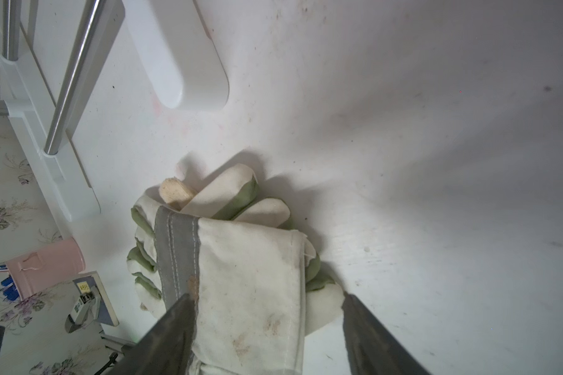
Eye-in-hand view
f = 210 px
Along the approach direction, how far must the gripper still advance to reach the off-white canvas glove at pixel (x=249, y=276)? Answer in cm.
4.4 cm
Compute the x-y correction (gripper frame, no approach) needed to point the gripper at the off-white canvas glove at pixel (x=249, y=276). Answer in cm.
1.2 cm left / 3.2 cm down
